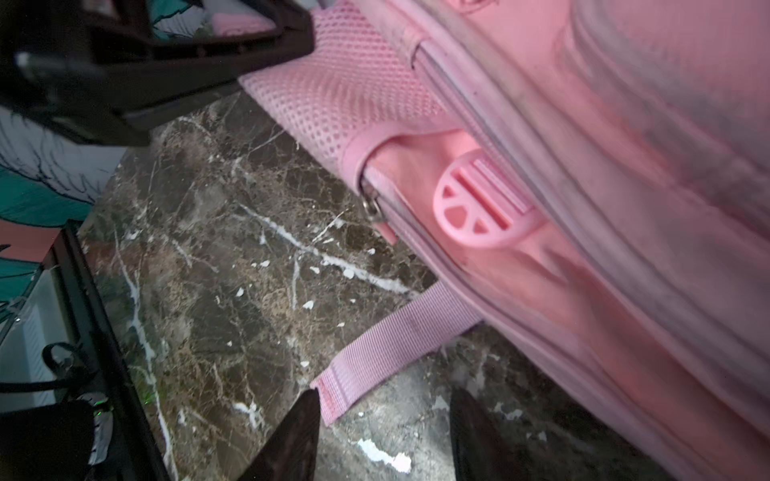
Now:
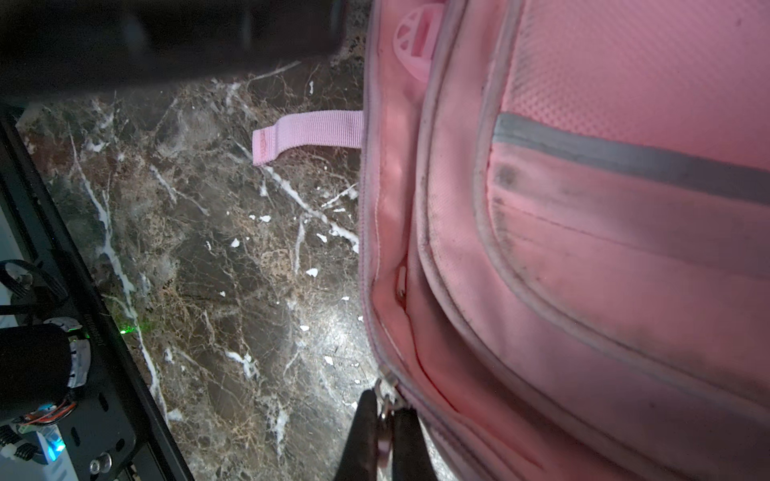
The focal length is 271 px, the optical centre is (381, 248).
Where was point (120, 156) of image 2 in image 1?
[150, 238]
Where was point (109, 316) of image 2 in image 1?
[132, 386]
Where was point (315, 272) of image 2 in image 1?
[311, 304]
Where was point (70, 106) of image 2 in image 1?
[116, 208]
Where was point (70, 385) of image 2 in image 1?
[91, 462]
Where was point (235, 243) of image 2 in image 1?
[239, 292]
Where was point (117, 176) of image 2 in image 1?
[147, 256]
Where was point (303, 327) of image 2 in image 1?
[304, 363]
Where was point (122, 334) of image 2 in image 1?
[143, 403]
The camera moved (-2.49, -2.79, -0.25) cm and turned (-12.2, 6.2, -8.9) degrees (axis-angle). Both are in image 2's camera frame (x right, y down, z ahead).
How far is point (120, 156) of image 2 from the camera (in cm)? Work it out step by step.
Same point in image 1: (150, 238)
Lens distortion: small
Without the rotation = (150, 238) rotated by (12.2, -6.2, 8.9) degrees = (90, 130)
Shift in x = 90 − 120 = -30 px
Pixels from centre = 90 − 381 = -291 px
Depth = (focal length × move right − pixels from centre × move ahead) ÷ shift = (271 × (-2.49) − (-291) × (-0.25)) ÷ (-30) = (-674.79 − 72.75) ÷ (-30) = -747.54 ÷ (-30) = 24.9 cm
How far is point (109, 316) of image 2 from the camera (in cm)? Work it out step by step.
Same point in image 1: (132, 386)
Lens distortion: small, but non-square pixels can throw off triangulation
Depth ≈ 23.5 cm
